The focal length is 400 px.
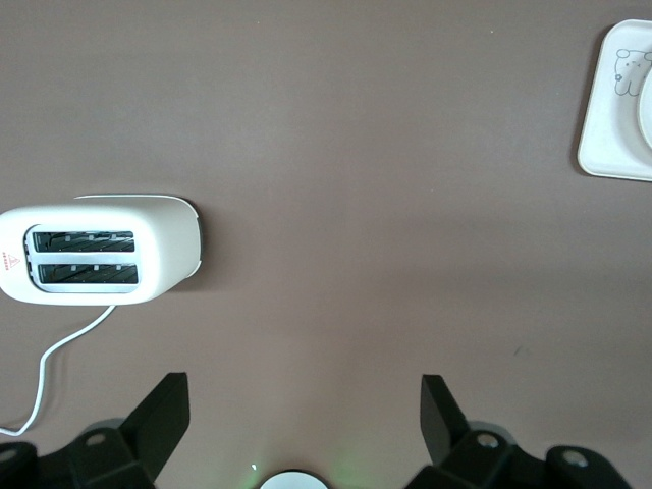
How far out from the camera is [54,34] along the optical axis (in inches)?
23.17

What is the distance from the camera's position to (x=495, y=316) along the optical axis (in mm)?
668

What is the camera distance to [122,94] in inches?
23.80

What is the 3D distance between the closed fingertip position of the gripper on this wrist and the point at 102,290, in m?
0.448

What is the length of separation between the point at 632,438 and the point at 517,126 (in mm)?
601

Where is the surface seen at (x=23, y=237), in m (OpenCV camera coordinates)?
(-0.382, -0.014, 0.490)

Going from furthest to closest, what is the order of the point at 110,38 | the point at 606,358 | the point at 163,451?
the point at 606,358 → the point at 110,38 → the point at 163,451

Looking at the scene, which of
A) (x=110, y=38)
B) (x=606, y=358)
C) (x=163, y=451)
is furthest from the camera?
(x=606, y=358)

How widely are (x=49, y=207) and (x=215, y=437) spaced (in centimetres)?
48.4

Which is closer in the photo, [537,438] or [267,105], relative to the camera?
[267,105]

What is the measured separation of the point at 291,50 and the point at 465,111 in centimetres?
27.8

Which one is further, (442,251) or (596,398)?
(596,398)

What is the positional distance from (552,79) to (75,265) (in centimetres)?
75.1

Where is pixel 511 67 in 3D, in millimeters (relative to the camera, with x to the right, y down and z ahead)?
(274, -272, 587)

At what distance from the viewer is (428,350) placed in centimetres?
68.3

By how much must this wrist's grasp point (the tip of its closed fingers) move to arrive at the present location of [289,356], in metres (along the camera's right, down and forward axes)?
(-0.058, 0.125, 0.525)

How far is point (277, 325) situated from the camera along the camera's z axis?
2.223ft

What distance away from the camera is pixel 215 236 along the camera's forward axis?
0.648m

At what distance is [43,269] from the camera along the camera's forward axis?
50.9 centimetres

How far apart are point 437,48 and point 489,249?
321mm

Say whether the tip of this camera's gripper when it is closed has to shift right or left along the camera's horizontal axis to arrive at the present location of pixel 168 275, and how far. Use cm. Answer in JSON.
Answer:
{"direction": "left", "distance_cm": 20.5}

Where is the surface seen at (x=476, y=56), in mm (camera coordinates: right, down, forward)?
(219, -287, 585)

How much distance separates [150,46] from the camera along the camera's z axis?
589mm

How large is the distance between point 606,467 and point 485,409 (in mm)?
686

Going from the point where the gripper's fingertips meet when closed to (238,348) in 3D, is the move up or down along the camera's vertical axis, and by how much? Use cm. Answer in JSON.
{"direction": "down", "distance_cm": 11.2}

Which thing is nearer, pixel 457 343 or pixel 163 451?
pixel 163 451

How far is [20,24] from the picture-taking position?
0.587 meters
